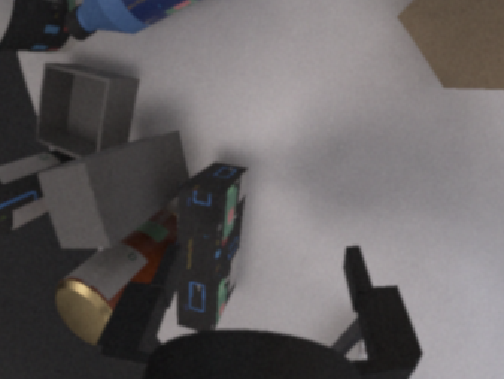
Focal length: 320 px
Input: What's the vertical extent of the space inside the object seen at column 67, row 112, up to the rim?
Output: approx. 4.1 cm
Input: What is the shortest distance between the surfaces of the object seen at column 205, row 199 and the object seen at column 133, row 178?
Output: approx. 1.9 cm
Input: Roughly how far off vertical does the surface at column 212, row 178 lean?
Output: approx. 0 deg
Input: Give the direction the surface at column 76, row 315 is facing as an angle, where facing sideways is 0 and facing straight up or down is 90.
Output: approx. 90 deg
